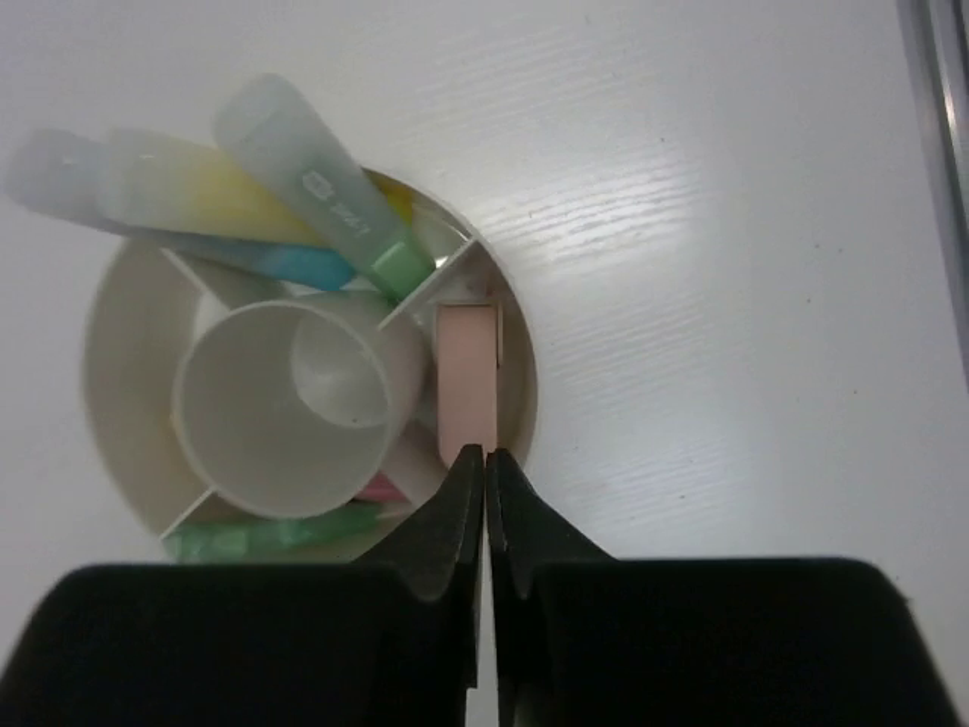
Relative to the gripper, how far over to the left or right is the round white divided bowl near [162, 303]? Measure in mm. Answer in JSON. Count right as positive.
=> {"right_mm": -116}
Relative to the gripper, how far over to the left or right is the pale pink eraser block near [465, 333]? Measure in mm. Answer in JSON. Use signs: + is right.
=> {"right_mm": -7}
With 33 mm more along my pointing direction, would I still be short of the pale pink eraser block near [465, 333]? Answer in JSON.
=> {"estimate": true}
